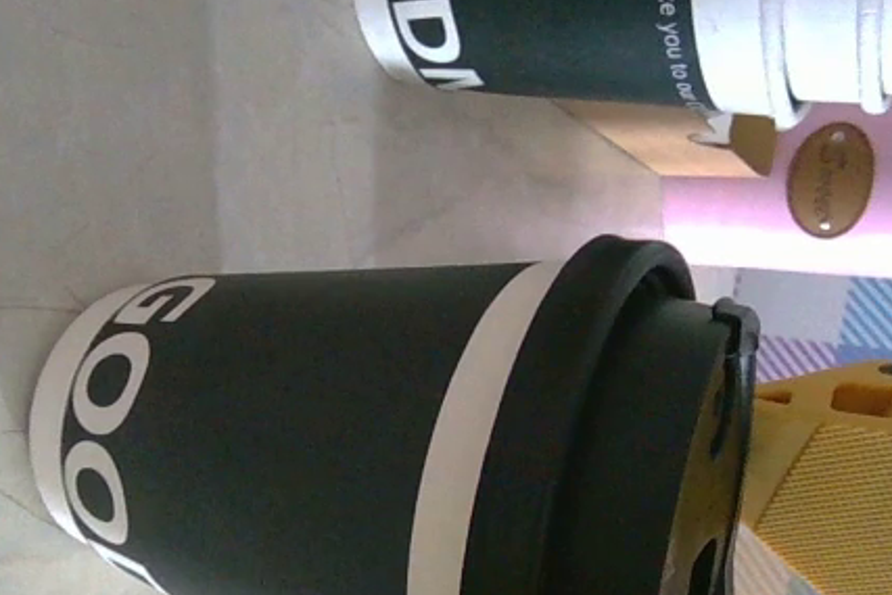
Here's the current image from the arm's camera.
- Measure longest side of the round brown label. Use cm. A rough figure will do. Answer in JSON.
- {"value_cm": 6}
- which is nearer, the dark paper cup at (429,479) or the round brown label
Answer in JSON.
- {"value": "dark paper cup"}
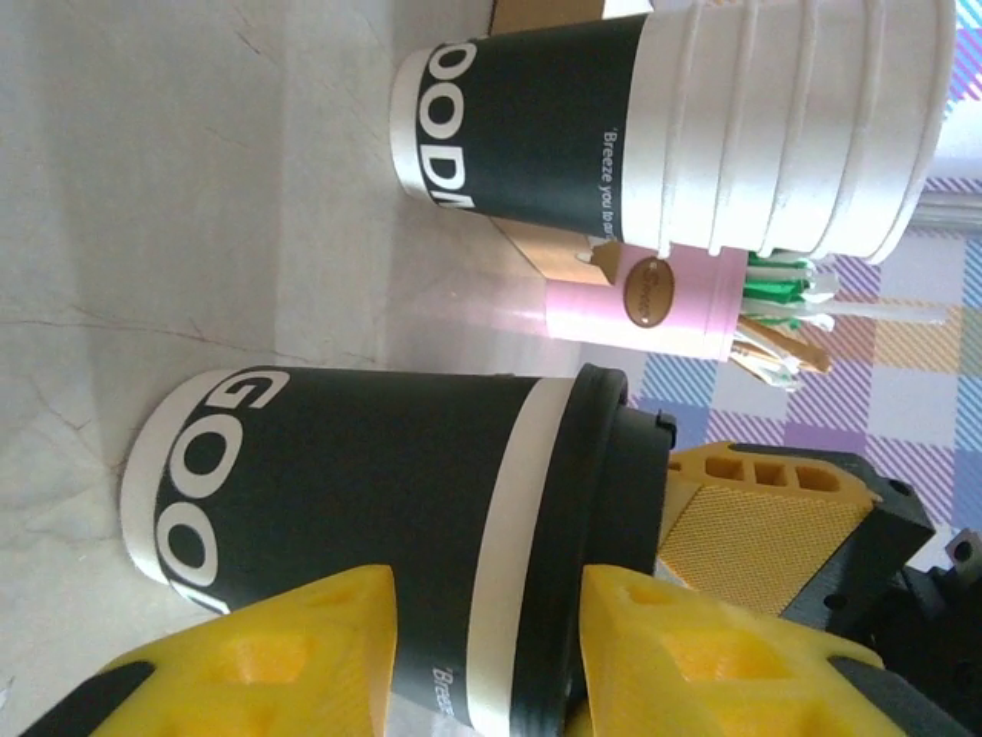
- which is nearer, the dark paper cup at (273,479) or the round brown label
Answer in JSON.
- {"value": "dark paper cup"}
